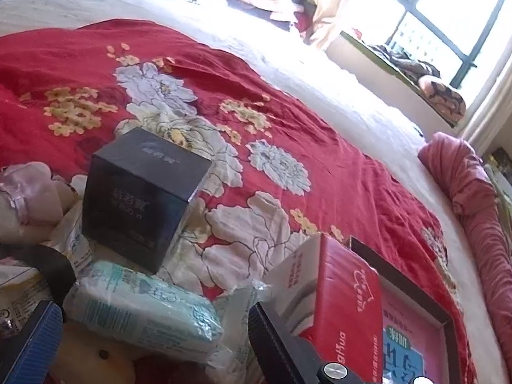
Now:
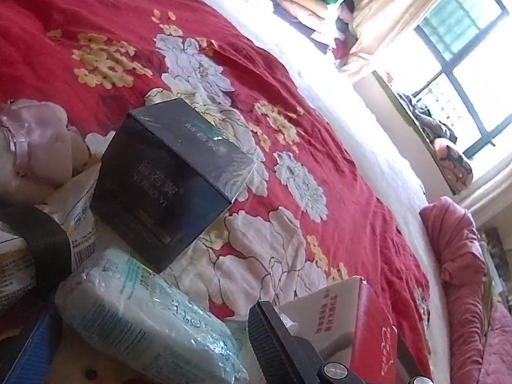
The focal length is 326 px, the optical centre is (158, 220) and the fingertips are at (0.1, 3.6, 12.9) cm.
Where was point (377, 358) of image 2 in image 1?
[351, 299]
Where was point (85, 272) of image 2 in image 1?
[78, 281]
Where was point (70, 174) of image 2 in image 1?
[62, 213]
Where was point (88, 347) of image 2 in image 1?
[97, 335]
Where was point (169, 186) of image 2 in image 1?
[139, 203]
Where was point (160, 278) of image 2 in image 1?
[147, 275]
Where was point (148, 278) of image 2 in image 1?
[129, 276]
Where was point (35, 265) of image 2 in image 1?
[49, 286]
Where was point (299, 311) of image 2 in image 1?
[276, 275]
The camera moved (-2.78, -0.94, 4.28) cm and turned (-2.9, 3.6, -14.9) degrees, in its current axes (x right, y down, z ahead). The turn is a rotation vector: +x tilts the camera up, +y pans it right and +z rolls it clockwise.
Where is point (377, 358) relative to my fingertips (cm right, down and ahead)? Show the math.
In image 1: (351, 299)
Lens distortion: too large to triangulate
Depth by eye ~ 13.3 cm
Right of the camera ~ 11.7 cm
Down from the camera ~ 7.4 cm
Offset = (right, down, depth) - fingertips = (11.7, 7.4, 13.3) - (0.1, 3.6, 12.9) = (11.6, 3.8, 0.4) cm
If I closed now, would that point be between the fingertips? no
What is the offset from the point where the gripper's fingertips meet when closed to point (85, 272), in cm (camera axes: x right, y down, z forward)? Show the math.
In image 1: (78, 281)
Lens distortion: small
Corrected for the turn = (78, 281) rotated by (2.9, -3.6, 14.9) degrees = (46, 240)
Disparity in x = 46 - 85 = -39 px
Pixels from centre = 46 - 158 = -112 px
Depth = (focal length * move right - pixels from centre * move ahead) / disparity = (326 * (-2.78) - (-112) * 4.28) / (-39) = (-906.28 - (-479.36)) / (-39) = -426.92 / (-39) = 10.9 cm
Right of the camera = (x - centre x) * depth / focal length = (85 - 158) * 10.9 / 326 = -2.4 cm
Down from the camera = (y - centre y) * depth / focal length = (272 - 220) * 10.9 / 326 = 1.7 cm
Offset = (right, down, depth) - fingertips = (-2.4, 1.7, 10.9) - (0.1, 3.6, 12.9) = (-2.5, -1.9, -2.0) cm
If I closed now, would that point be between the fingertips? no
